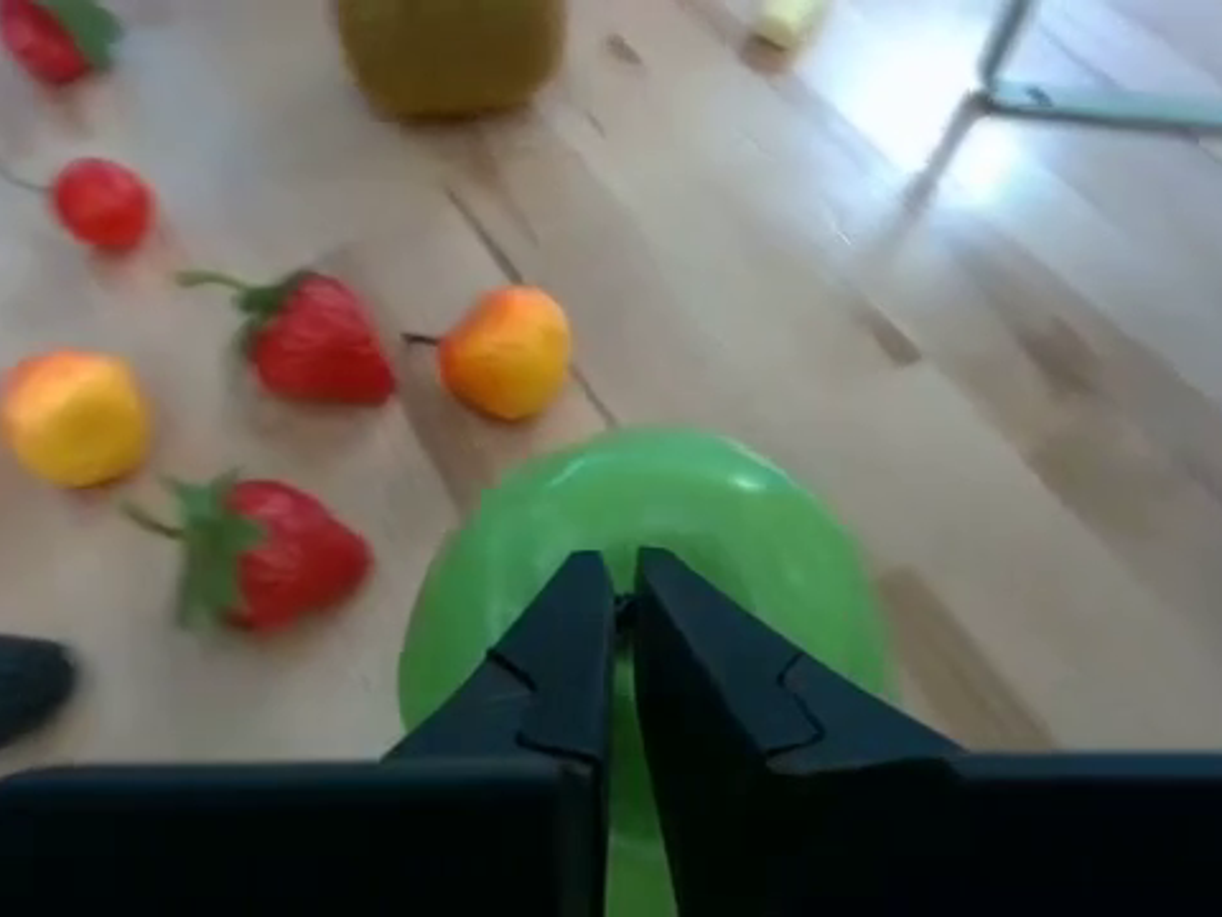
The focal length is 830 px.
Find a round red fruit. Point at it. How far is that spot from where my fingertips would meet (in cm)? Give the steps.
Where the fingertips would meet: at (638, 593), depth ~ 10.9 cm
Round red fruit: at (100, 192), depth ~ 22.1 cm
Forward = object depth - fingertip depth = 22.1 - 10.9 = 11.2 cm
Right of the fingertips ~ -13.3 cm
Down from the fingertips ~ -8.8 cm
Distance = sqrt(forward**2 + right**2 + down**2) = sqrt(11.2**2 + (-13.3)**2 + (-8.8)**2) = 19.5 cm
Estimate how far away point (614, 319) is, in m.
0.228
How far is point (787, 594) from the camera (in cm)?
11.6
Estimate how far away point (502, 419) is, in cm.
21.0
